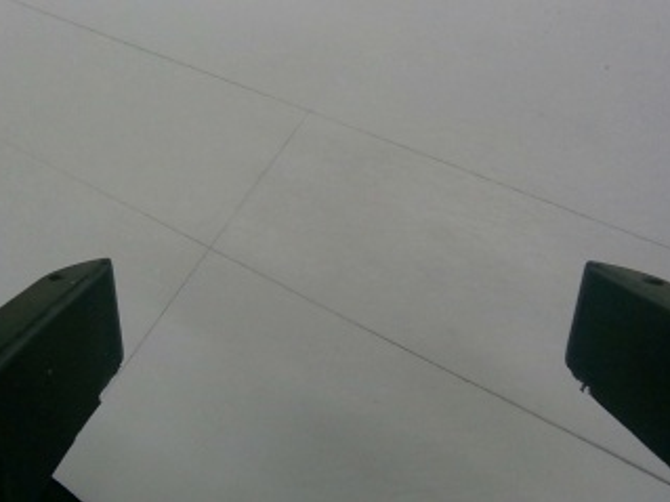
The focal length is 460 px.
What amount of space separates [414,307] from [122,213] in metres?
0.146

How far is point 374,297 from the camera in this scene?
7.76 inches

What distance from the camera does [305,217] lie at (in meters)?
0.215

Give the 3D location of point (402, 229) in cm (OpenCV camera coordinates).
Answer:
(3.0, -1.0, 21.1)

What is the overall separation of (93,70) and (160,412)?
207mm

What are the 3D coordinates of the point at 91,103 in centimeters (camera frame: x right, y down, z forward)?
(-13.9, -8.4, 25.0)

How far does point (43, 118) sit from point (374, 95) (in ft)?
0.613

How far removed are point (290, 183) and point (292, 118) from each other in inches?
1.64

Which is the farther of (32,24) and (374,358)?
(32,24)

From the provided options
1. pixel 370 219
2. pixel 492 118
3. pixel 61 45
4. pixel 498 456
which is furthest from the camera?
pixel 61 45

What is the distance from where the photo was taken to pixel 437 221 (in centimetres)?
21.3

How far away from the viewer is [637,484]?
6.50 inches

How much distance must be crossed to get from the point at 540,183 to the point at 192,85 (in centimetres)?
19.1

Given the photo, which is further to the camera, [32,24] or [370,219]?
[32,24]

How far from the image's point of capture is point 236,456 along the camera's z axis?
17.0 cm

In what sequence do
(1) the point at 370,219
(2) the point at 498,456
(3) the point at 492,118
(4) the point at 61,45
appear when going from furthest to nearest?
(4) the point at 61,45 > (3) the point at 492,118 > (1) the point at 370,219 > (2) the point at 498,456

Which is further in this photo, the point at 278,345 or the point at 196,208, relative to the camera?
the point at 196,208

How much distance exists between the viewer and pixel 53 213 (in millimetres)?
218

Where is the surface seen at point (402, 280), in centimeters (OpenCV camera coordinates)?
(2.9, 1.3, 20.0)

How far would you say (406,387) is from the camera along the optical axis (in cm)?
18.0

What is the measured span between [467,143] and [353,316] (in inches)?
4.19

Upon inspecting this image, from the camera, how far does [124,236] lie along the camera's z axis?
212mm

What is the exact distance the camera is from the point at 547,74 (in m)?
0.252
